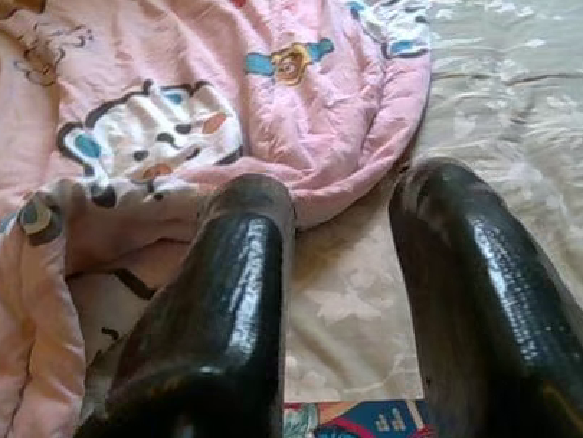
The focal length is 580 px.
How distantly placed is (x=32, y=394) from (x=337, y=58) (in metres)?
0.48

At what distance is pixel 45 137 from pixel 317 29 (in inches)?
13.40

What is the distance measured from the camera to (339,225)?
0.52 m

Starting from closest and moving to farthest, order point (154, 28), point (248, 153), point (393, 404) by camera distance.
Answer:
1. point (393, 404)
2. point (248, 153)
3. point (154, 28)

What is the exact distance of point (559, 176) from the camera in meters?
0.54

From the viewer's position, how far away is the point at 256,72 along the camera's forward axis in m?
0.65

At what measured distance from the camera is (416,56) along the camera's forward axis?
68.2 cm

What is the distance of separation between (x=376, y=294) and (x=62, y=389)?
23.8 centimetres

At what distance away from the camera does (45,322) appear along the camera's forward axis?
15.92 inches

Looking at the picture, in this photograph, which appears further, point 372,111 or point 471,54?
point 471,54

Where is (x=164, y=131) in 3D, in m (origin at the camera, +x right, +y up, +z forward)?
(-0.128, 0.087, 0.608)

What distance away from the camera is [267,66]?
66.5 cm

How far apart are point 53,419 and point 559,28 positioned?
0.71 metres

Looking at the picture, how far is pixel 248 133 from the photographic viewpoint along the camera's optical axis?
590 mm

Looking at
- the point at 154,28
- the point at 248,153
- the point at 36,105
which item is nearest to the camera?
the point at 248,153

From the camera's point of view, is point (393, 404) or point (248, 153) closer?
point (393, 404)

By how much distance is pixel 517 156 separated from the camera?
1.865ft

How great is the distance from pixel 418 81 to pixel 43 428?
1.613ft

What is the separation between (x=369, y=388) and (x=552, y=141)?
0.34 meters

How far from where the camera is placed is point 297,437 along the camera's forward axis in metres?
0.37

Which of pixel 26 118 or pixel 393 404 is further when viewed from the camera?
pixel 26 118

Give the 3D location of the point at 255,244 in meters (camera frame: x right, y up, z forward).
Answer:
(-0.005, -0.003, 0.076)

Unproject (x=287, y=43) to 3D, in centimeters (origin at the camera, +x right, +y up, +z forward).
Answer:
(-0.4, 20.7, 71.0)
